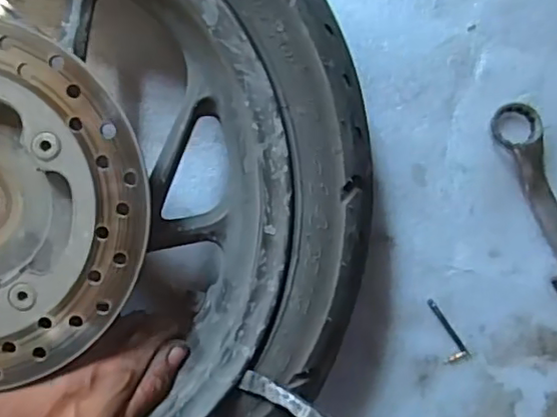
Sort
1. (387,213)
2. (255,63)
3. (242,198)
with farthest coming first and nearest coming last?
(387,213) > (242,198) > (255,63)

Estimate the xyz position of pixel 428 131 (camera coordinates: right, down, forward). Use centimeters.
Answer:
(10.8, -5.8, 47.3)

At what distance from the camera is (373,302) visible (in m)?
0.484

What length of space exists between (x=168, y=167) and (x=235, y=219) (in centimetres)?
5.5

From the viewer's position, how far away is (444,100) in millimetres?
472

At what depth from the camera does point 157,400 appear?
381 millimetres

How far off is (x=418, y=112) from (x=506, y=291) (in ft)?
0.502

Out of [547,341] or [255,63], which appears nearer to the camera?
[255,63]

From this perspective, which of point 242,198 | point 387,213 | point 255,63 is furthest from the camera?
point 387,213

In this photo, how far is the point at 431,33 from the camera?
18.26 inches

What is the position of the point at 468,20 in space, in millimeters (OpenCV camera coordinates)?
(135, -138, 467)

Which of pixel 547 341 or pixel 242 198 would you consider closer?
pixel 242 198

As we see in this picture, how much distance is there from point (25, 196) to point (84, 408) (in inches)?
5.19

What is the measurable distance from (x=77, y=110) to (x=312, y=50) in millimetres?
135

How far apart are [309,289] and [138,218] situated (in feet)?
0.355

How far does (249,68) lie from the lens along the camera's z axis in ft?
1.151

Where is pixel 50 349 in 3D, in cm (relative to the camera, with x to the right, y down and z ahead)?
(-13.4, 8.3, 34.7)

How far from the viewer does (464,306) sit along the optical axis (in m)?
0.488

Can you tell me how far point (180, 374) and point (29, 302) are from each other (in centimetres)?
10.9

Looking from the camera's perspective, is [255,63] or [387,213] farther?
[387,213]

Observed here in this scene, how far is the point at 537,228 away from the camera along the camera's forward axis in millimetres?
496

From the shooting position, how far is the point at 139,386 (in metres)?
0.376

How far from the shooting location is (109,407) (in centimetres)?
36.0
